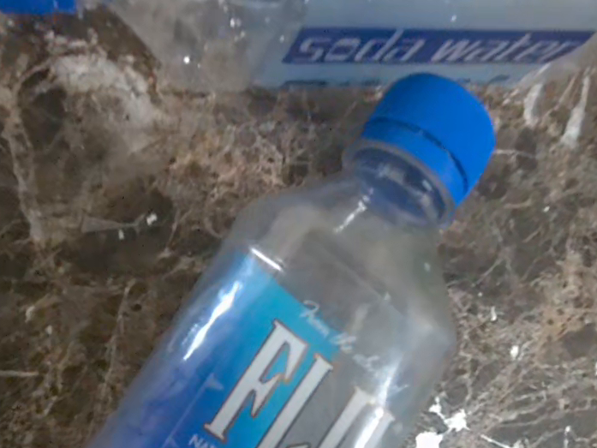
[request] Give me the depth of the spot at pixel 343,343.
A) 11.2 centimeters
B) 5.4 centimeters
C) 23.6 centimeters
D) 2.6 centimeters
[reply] A
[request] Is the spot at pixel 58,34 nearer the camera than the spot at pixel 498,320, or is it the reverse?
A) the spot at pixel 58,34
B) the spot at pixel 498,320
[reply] A
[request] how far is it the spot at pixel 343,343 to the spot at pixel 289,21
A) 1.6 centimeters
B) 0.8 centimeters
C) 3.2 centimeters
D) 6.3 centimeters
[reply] D
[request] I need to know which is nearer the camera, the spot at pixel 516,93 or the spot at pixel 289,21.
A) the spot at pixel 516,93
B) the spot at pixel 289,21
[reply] B
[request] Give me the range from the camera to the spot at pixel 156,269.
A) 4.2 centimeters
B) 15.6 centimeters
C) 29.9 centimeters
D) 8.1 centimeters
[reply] B
